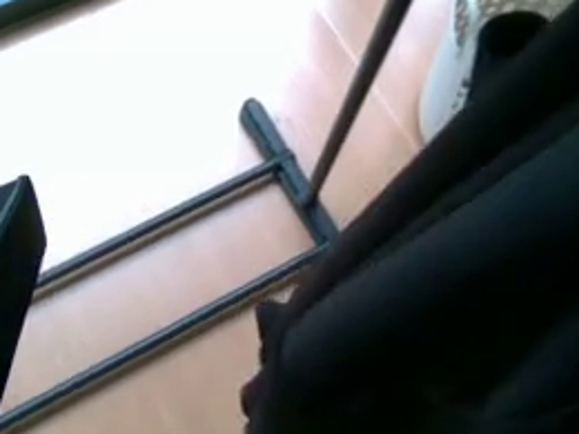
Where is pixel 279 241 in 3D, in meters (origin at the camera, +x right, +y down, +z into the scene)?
(-0.017, 0.037, 1.137)

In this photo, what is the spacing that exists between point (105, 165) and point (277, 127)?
0.28 m

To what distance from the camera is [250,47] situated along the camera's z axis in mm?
1249

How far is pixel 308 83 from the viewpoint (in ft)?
4.07

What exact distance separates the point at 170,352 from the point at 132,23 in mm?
566

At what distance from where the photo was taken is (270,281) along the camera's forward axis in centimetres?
110.8

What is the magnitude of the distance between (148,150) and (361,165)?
0.35 metres

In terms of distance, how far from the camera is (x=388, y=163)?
1211 mm

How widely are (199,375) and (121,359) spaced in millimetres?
114

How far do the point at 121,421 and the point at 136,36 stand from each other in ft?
2.08

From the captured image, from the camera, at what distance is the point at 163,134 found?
117.0cm

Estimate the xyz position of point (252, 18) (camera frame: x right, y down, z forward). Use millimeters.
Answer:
(-66, -346, 1270)

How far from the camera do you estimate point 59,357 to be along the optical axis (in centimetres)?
103.1

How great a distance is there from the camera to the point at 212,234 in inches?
44.29

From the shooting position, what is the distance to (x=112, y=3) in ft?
4.08

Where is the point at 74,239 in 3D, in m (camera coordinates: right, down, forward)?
(-0.327, 0.033, 1.091)

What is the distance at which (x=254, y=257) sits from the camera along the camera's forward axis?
3.682 feet

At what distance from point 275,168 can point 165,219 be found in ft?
0.63
